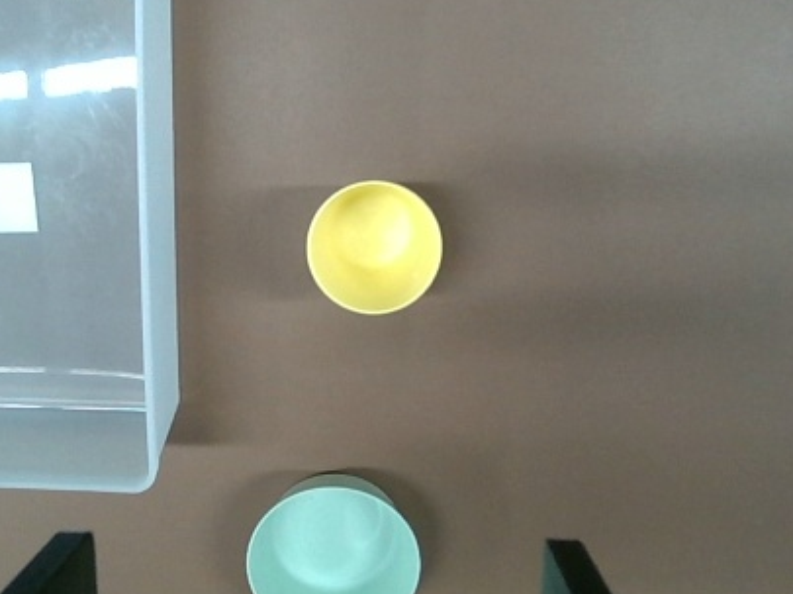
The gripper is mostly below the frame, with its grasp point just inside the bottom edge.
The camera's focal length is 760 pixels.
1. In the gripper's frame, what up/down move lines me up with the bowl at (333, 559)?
Down 6.7 inches
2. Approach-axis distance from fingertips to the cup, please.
~14.0 inches
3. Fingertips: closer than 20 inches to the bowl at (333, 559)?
Yes
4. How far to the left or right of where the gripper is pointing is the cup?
Right 0.5 inches
